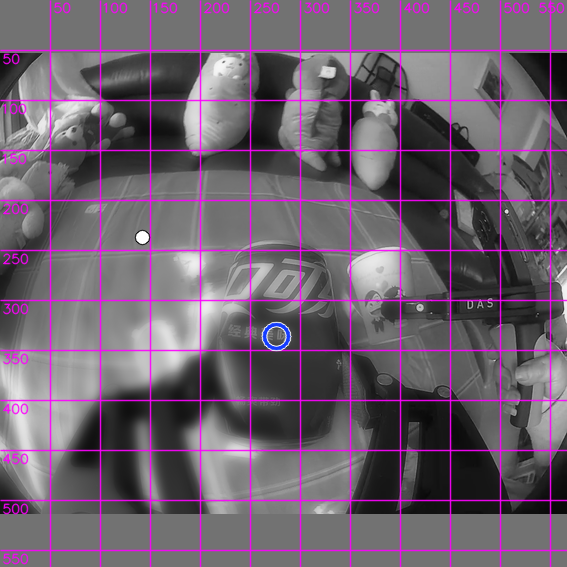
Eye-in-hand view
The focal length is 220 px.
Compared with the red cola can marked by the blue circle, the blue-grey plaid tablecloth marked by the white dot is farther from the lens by 7.7 in.
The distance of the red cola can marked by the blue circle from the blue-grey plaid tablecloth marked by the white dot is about 11.9 in.
